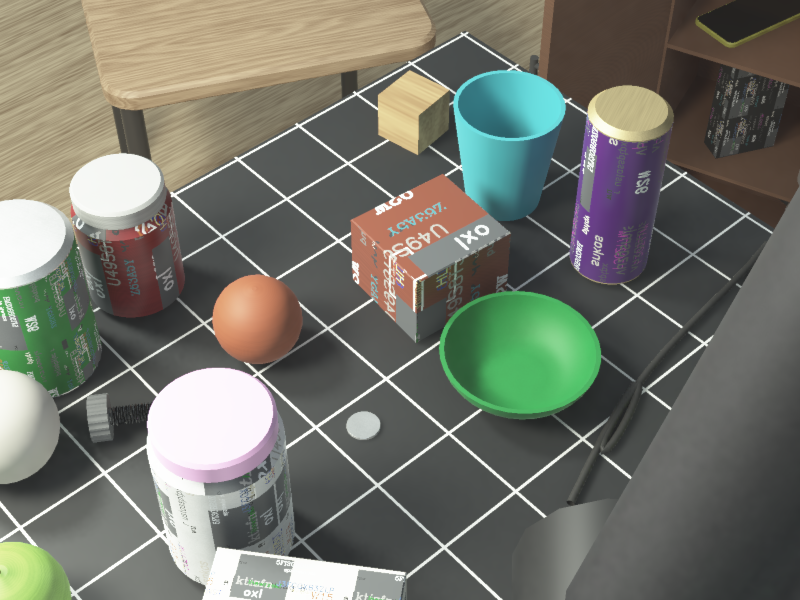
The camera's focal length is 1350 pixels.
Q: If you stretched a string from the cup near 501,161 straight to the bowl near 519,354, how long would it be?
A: Straight line: 13.4 cm.
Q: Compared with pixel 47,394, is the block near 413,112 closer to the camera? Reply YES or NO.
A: NO.
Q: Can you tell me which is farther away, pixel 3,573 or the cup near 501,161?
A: The farther one is the cup near 501,161.
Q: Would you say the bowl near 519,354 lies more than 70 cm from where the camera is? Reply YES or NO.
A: YES.
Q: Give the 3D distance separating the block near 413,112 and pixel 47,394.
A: It's about 34.6 cm.
